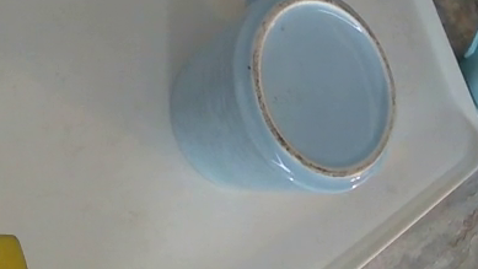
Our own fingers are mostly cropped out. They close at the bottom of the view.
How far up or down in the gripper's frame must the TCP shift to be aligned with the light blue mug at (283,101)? 2.9 cm down
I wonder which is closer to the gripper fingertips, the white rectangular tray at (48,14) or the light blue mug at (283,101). light blue mug
